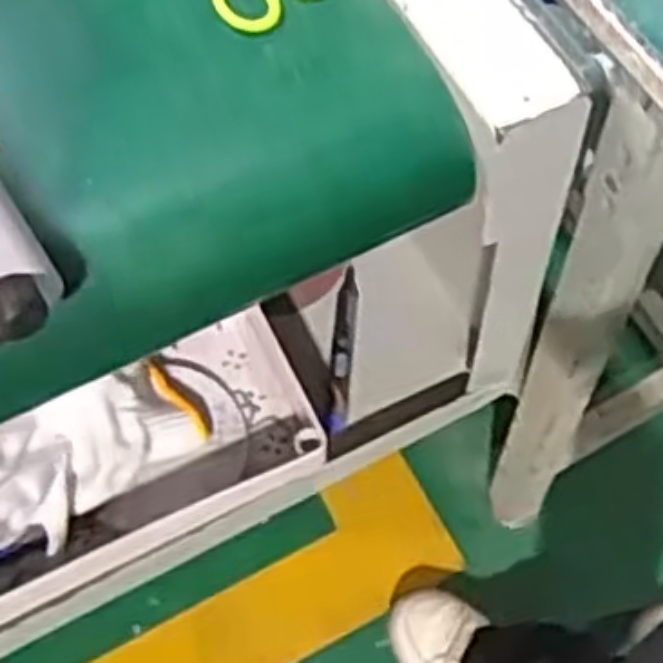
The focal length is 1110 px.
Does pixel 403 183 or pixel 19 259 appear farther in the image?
pixel 403 183

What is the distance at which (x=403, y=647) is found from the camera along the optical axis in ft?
3.515

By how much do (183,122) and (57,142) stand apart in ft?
0.182

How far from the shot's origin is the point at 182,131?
0.482m

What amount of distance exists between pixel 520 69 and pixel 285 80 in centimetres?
10.6

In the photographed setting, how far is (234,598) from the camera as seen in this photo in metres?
1.123

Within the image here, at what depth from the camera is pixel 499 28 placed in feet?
1.609

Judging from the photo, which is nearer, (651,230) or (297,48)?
(297,48)

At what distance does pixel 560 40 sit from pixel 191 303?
205mm

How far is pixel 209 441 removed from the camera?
767mm

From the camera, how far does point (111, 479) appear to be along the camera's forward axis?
28.17 inches

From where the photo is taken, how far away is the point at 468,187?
520mm

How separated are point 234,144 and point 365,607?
746 millimetres

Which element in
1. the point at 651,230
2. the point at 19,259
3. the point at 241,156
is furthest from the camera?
the point at 651,230

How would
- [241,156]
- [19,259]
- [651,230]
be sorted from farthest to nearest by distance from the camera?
[651,230] > [241,156] > [19,259]

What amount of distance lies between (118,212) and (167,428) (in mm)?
301

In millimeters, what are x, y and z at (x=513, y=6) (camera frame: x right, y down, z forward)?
(84, -150, 495)

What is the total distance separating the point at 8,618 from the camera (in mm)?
687

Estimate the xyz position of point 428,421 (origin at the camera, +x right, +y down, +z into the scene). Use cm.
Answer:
(6.5, 5.8, 74.9)

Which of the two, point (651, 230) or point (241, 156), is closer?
point (241, 156)

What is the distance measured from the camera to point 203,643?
43.76 inches

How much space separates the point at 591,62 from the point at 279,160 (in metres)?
0.146

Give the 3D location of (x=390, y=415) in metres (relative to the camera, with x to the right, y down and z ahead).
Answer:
(0.040, 0.055, 0.763)
